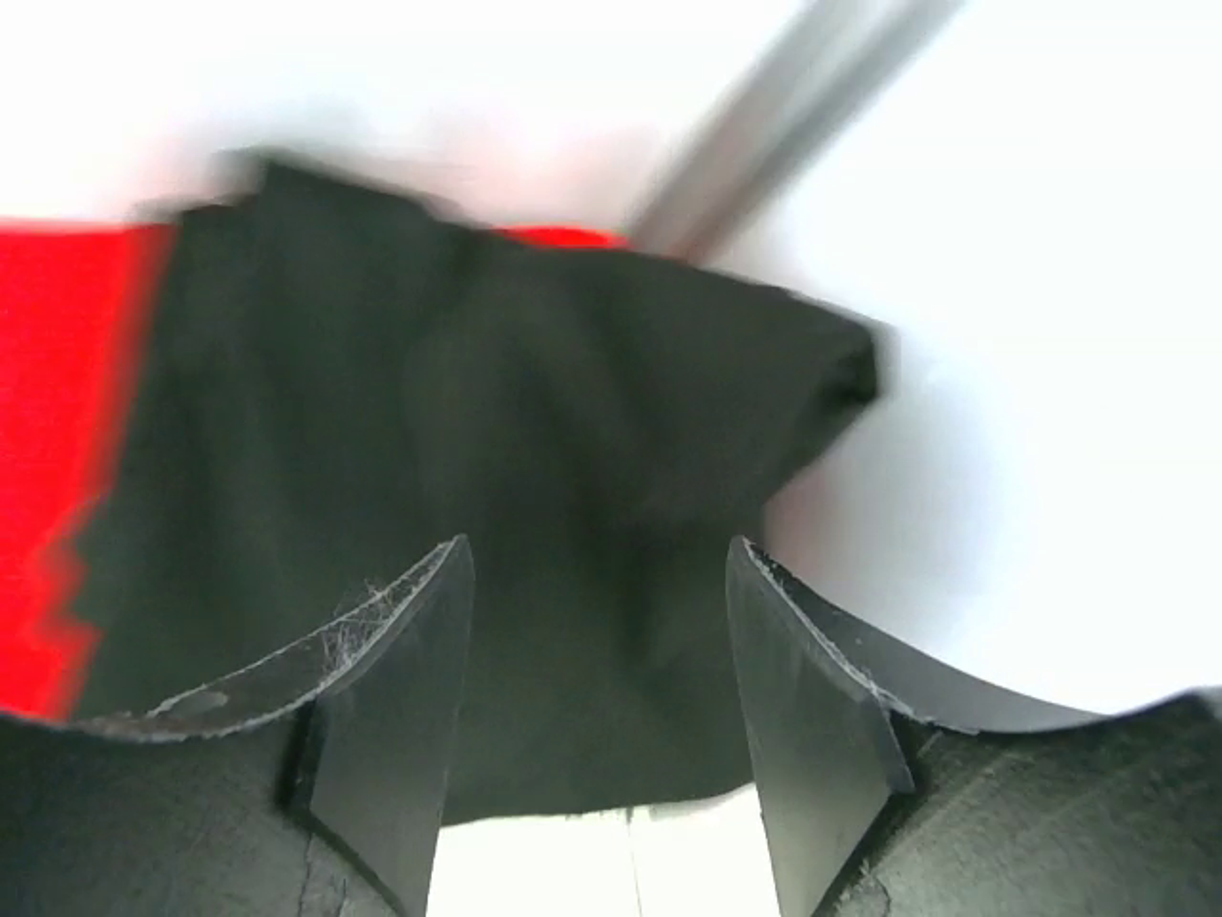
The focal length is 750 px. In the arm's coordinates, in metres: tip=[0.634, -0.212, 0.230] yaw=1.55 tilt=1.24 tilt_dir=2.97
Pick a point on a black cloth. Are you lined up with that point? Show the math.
Black cloth: at (379, 381)
Where the gripper would land if lowered straight down: (489, 619)
Offset right in the image ≈ -0.039 m
Offset up in the image ≈ 0.073 m
Image right, in the arm's axes = (cos(yaw), sin(yaw)) = (cos(1.55), sin(1.55)) = (0.021, 1.000)
Image up, in the arm's axes = (-sin(yaw), cos(yaw)) = (-1.000, 0.021)
Move = offset right × image right + offset up × image up = -0.039 × (0.021, 1.000) + 0.073 × (-1.000, 0.021) = (-0.074, -0.037) m
Target = tip + move = (0.634, -0.212) + (-0.074, -0.037) = (0.560, -0.249) m
Length of the move = √((-0.074)² + (-0.037)²) = 0.083 m
Lined up (within 0.02 m)? 0.083 ≥ 0.02, so no
